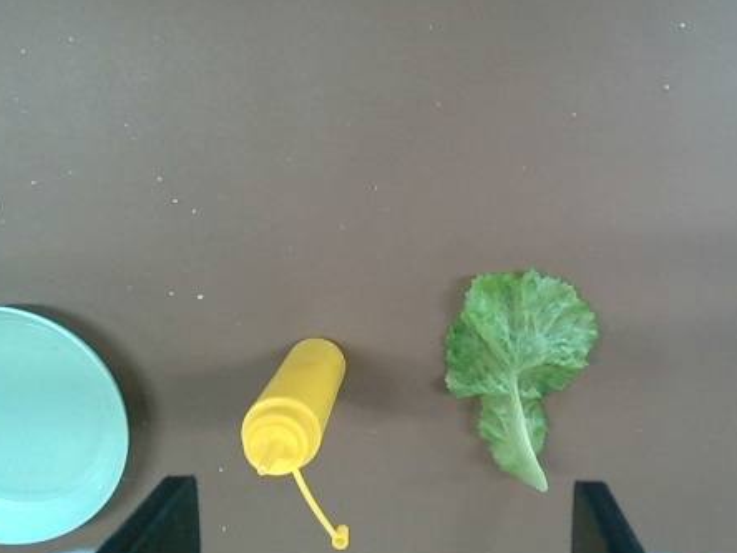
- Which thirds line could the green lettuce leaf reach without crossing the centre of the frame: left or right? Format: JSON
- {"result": "right"}
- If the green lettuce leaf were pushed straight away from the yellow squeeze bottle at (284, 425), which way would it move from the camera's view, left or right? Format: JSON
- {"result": "right"}
